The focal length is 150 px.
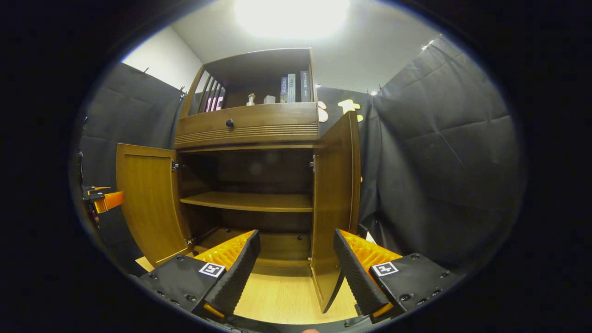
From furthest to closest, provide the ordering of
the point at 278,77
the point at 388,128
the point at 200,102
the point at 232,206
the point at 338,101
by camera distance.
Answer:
the point at 338,101
the point at 388,128
the point at 278,77
the point at 200,102
the point at 232,206

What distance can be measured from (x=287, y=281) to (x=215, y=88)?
1187 millimetres

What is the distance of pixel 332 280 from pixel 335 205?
6.24 inches

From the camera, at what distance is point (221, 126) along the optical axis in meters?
0.420

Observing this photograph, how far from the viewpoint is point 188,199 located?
47.5 cm

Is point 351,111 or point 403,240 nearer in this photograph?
point 351,111

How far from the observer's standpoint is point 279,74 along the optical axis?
26.38 inches

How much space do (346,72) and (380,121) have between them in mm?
738

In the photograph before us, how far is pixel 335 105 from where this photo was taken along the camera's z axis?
3.936 ft

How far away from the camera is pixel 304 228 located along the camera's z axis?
0.834 metres

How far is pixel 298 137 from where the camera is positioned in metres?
0.422

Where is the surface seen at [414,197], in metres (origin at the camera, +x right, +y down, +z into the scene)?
(0.690, 0.181, 0.655)

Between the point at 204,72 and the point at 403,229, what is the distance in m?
1.567

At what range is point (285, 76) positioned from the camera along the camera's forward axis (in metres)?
0.601

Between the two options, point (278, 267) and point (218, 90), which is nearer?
point (278, 267)

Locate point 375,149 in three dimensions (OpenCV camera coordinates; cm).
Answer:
(66.2, -19.5, 111.7)

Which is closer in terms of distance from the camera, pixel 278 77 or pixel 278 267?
pixel 278 267

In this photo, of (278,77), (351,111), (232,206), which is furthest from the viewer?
(278,77)

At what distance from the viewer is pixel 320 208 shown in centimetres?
35.0

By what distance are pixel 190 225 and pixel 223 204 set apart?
0.270 meters

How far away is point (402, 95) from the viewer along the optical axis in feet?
2.360

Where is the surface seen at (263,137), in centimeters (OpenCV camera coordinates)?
(-9.8, -11.0, 41.9)

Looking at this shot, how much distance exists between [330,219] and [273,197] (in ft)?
1.332
